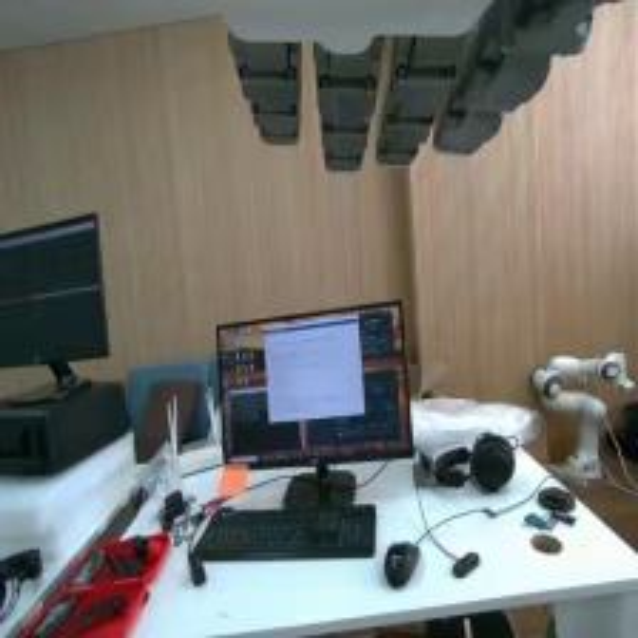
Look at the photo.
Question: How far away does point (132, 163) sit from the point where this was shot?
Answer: About 2.71m.

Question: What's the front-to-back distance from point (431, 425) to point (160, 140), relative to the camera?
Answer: About 1.61m.

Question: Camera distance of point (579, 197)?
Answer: About 2.55m.

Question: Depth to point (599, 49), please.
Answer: About 2.53m.

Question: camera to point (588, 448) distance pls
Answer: About 2.35m.

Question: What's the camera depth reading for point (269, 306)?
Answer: About 2.73m.

